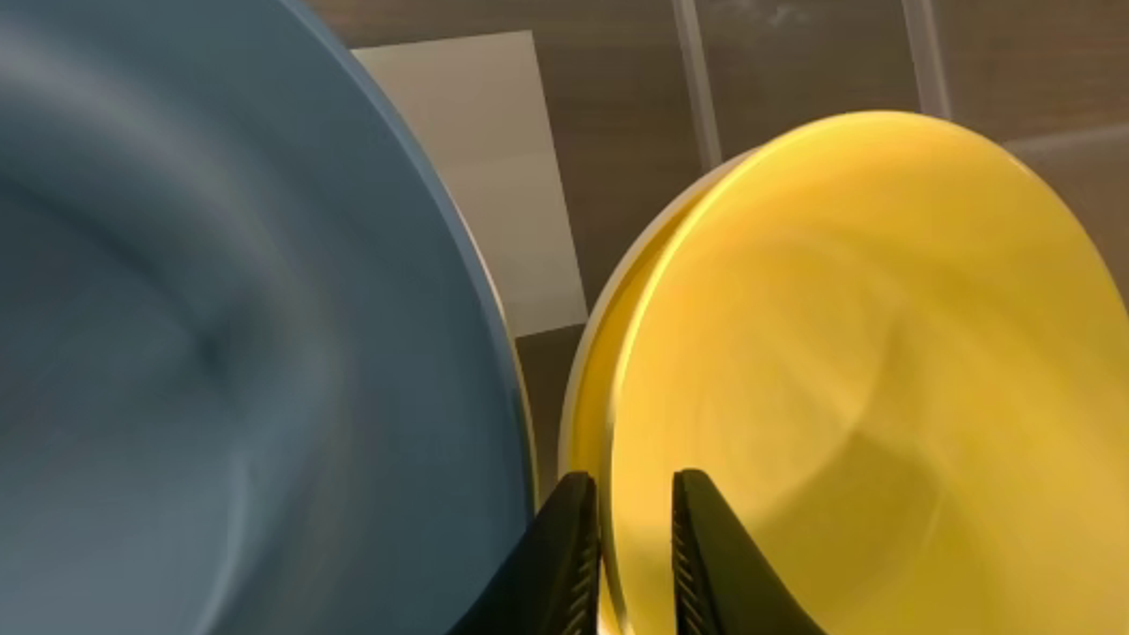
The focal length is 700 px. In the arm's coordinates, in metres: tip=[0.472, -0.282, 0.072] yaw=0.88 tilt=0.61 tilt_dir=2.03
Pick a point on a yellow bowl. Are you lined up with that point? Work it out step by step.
Yellow bowl: at (861, 352)
Spot straight below the gripper: (550, 431)
Offset right in the picture: about 0.065 m
Offset up in the picture: about 0.020 m
Picture right, in the arm's axes = (cos(yaw), sin(yaw)) = (cos(0.88), sin(0.88)) = (0.637, 0.771)
Picture up, in the arm's axes = (-sin(yaw), cos(yaw)) = (-0.771, 0.637)
Move = offset right * picture right + offset up * picture up = 0.065 * (0.637, 0.771) + 0.020 * (-0.771, 0.637) = (0.026, 0.063) m
Goal = tip + move = (0.472, -0.282) + (0.026, 0.063) = (0.498, -0.219) m
Distance to move = sqrt(0.026^2 + 0.063^2) = 0.068 m
Lined up (within 0.02 m)? 0.068 >= 0.02, so no
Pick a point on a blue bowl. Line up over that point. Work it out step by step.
Blue bowl: at (245, 475)
Spot straight below the gripper: (550, 431)
Offset right in the picture: about -0.059 m
Offset up in the picture: about -0.004 m
Picture right, in the arm's axes = (cos(yaw), sin(yaw)) = (cos(0.88), sin(0.88)) = (0.637, 0.771)
Picture up, in the arm's axes = (-sin(yaw), cos(yaw)) = (-0.771, 0.637)
Move = offset right * picture right + offset up * picture up = -0.059 * (0.637, 0.771) + (-0.004) * (-0.771, 0.637) = (-0.034, -0.048) m
Goal = tip + move = (0.472, -0.282) + (-0.034, -0.048) = (0.438, -0.330) m
Distance to move = sqrt((-0.034)^2 + (-0.048)^2) = 0.059 m
Lined up to begin with (within 0.02 m)? 0.059 >= 0.02, so no
